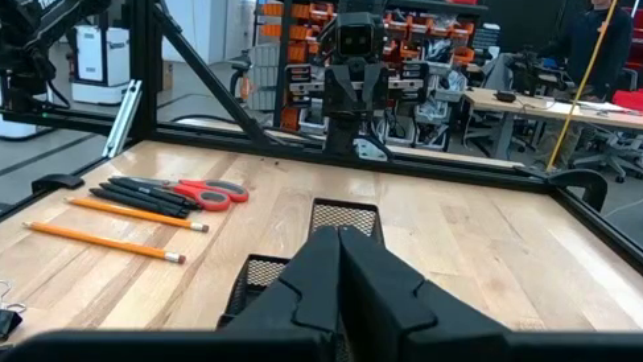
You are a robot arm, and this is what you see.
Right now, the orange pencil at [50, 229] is 0.423 m from the gripper tips.
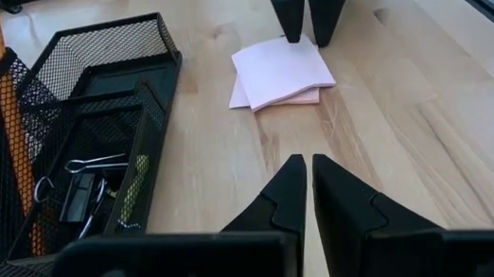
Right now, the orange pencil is 0.183 m from the gripper tips.
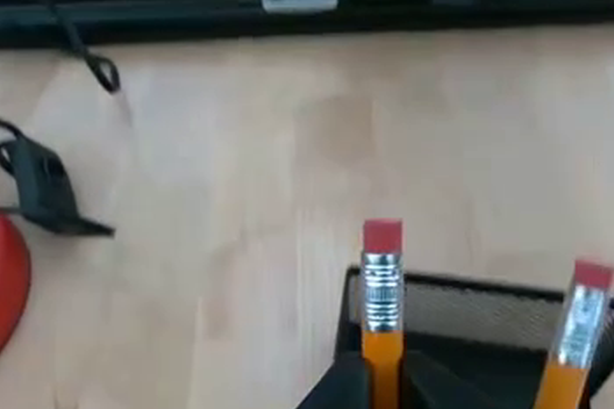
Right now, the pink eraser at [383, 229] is 0.027 m from the gripper tips.
